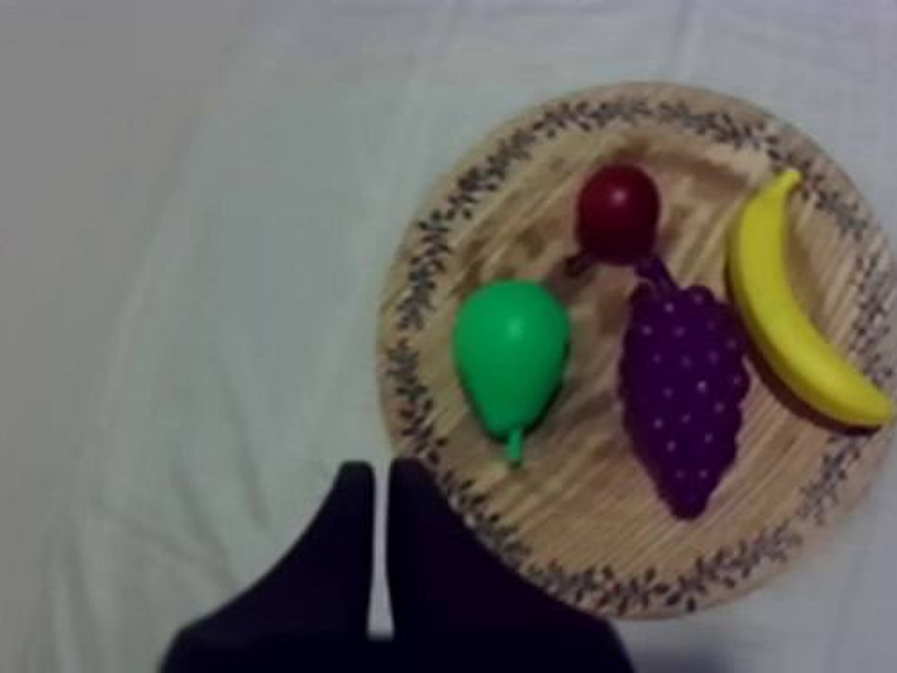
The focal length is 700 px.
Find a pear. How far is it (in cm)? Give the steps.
Position in the image: (514, 321)
Edge pixels: (477, 410), (539, 285)
Size in the image = √((539 − 477)² + (410 − 285)²) = 140 px
True size ≈ 7.7 cm
Distance from the camera = focal length × true size ÷ size in the image = 700 × 7.7 ÷ 140 = 38.5 cm
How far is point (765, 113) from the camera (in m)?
0.37
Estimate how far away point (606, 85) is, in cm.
43.5
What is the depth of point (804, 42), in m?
0.37
